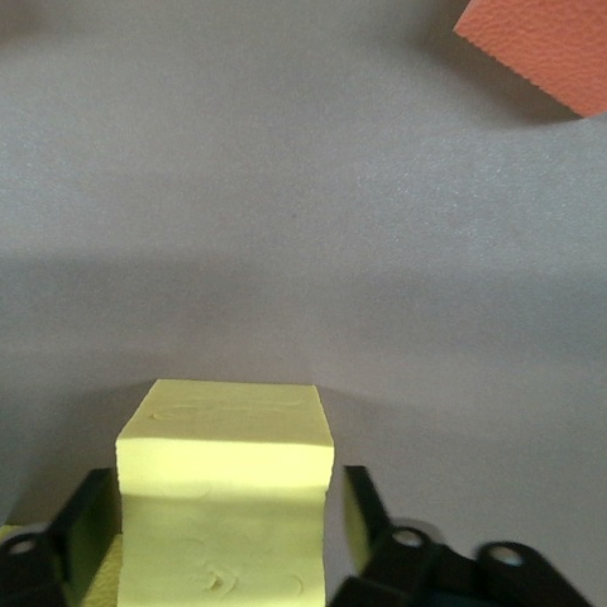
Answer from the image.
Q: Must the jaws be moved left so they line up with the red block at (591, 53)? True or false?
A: False.
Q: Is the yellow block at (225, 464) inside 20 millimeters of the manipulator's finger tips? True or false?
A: False.
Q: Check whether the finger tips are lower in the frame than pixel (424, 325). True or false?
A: True.
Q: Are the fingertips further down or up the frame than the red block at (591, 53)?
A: Down.
